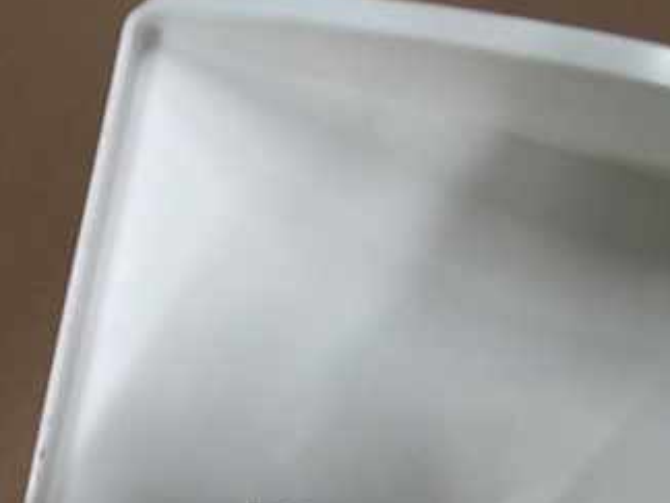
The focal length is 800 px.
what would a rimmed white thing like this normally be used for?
If it's a tray or container, as it looks, it would be used for holding or carrying things.
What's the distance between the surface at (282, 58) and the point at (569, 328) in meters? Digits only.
0.078
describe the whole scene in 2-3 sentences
A glossy white object, which looks like a shallow tray or container, fills most of the frame, with one rounded corner at the upper left. Soft grey shadows fall across its inside, and there are a few tiny dark specks on it. The background is plain brown.
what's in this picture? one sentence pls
A close, slightly blurry view of a smooth white object with a raised rim and a rounded corner, against a plain brown surface.
